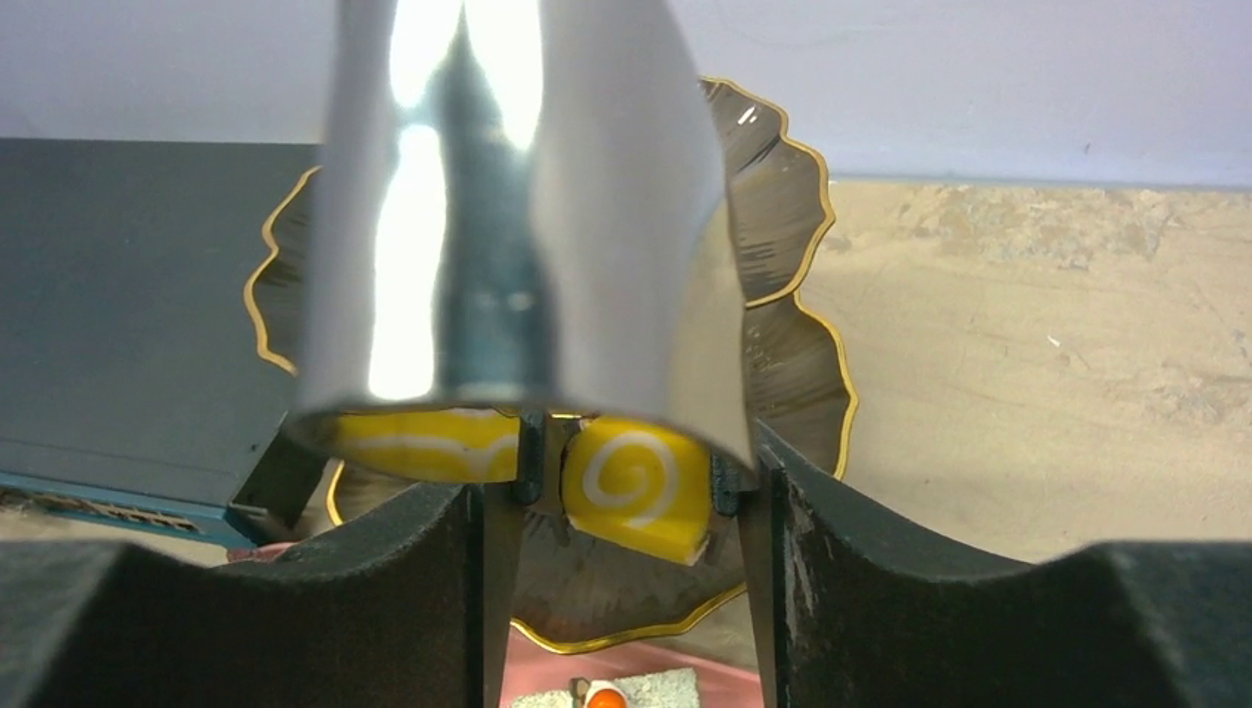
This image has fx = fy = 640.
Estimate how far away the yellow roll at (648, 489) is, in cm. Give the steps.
True size ≈ 3.0 cm
Endpoints: (565, 465), (710, 507)
Size in the image = √((710 − 565)² + (507 − 465)²) = 151 px
Distance from the camera = focal length × true size ÷ size in the image = 640 × 3.0 ÷ 151 = 12.7 cm
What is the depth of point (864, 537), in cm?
7.9
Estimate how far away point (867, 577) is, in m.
0.068
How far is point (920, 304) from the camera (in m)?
0.365
